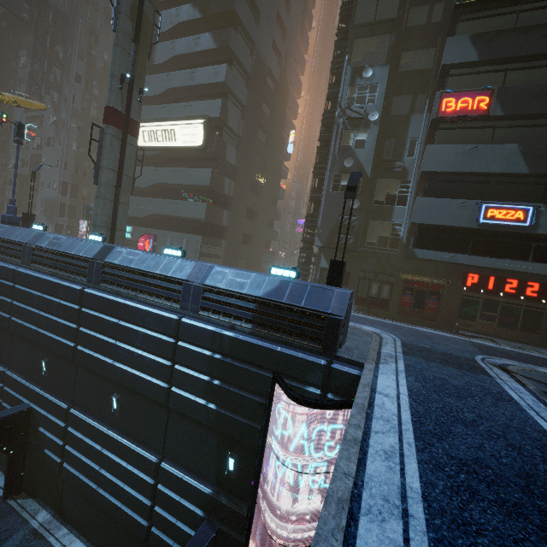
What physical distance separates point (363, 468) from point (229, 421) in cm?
696

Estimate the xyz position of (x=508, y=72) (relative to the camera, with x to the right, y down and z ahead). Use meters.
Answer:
(12.62, -10.79, 14.66)

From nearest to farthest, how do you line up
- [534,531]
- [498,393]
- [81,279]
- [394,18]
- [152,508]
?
[534,531] < [498,393] < [152,508] < [81,279] < [394,18]

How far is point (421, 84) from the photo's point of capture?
18.6 meters

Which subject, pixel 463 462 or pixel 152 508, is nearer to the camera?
pixel 463 462

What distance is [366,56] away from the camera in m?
18.8

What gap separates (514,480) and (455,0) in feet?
72.7

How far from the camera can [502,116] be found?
14.6 m

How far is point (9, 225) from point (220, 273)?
689 inches

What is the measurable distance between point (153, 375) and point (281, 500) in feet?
21.5

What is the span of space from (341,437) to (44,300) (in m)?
15.7

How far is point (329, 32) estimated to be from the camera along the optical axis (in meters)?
54.7

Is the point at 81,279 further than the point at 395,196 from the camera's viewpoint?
No

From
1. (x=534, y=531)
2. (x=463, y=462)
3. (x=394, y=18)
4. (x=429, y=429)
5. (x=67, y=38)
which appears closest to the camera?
(x=534, y=531)

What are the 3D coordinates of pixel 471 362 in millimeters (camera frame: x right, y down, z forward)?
(7506, 3388, 10375)

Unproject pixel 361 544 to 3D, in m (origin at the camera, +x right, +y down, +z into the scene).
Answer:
(0.91, 2.82, 2.86)

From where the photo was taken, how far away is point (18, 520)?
44.5ft

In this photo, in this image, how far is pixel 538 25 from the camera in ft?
45.7

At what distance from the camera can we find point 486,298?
17.4 m

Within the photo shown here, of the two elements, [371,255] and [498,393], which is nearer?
[498,393]

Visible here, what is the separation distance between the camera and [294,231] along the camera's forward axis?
56469 mm

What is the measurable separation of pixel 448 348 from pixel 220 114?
24365mm

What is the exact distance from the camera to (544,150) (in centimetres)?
1380
